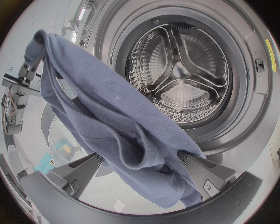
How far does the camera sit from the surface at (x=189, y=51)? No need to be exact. 25 cm
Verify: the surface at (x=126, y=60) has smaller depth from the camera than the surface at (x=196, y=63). Yes
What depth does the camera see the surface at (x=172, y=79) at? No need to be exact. 37 cm
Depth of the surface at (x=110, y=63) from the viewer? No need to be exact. 17 cm
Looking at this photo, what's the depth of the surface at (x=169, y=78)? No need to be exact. 37 cm
